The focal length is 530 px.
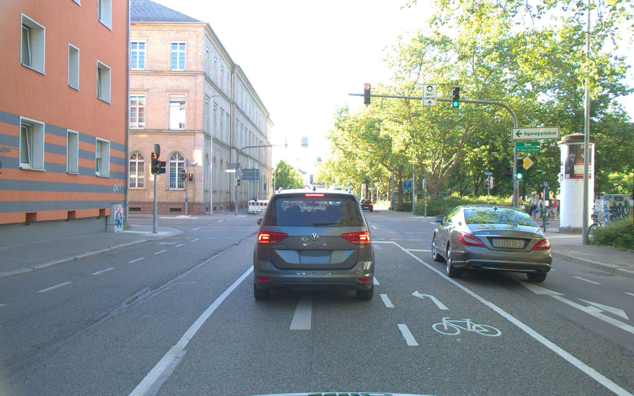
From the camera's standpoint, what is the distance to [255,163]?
226 feet

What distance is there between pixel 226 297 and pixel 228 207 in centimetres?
4346

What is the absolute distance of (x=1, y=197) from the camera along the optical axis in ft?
45.4

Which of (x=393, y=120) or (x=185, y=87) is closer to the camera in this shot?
(x=185, y=87)

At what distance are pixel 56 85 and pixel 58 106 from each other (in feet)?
2.01

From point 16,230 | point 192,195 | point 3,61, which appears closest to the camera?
point 3,61

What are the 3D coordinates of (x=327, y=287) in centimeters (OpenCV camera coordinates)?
(7, 120, 728)

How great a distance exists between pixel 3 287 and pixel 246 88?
52361mm

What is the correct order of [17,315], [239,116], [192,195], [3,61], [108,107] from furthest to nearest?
[239,116]
[192,195]
[108,107]
[3,61]
[17,315]

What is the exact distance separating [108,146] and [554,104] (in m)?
34.9

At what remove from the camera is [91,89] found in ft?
63.2

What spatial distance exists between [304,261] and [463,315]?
221 centimetres

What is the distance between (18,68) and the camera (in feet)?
47.7

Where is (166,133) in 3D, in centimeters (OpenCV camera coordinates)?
(-1154, -434, 3966)

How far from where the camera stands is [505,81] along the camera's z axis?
45.4m

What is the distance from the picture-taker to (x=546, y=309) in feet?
25.0

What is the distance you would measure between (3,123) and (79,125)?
443cm

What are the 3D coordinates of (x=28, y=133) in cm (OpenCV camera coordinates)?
(-877, -176, 1595)

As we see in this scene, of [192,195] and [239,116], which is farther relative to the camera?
[239,116]

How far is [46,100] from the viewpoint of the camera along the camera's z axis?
1611cm

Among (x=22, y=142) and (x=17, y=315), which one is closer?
(x=17, y=315)

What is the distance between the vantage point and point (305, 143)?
142ft

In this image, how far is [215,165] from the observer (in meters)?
45.2
